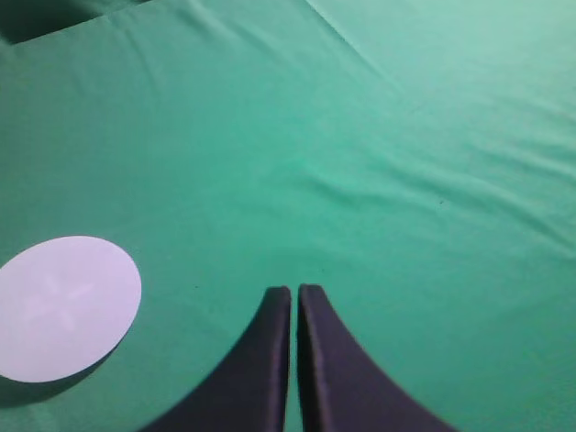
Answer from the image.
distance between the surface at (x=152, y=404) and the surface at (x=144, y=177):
20.9 centimetres
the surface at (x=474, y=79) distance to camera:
47.3 centimetres
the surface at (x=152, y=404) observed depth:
31.1 centimetres
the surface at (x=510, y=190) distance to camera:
38.9 centimetres
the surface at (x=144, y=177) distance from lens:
43.2 centimetres
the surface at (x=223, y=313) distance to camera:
34.5 centimetres
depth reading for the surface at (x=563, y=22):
51.8 centimetres
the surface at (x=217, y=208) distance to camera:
40.3 centimetres
